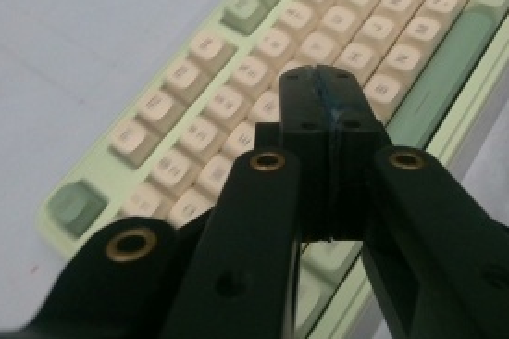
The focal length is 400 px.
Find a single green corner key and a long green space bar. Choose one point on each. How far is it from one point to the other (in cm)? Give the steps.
Single green corner key: pixel (74, 204), depth ≈ 17.0 cm
Long green space bar: pixel (445, 75), depth ≈ 17.9 cm
Offset across the image ≈ 17.1 cm
Depth offset = 17.9 − 17.0 = 0.9 cm
Distance = √(offset across the image² + depth offset²) = √(17.1² + 0.9²) = 17.1 cm
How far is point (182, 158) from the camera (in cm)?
17.5
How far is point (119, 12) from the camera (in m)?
0.273
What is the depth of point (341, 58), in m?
0.189
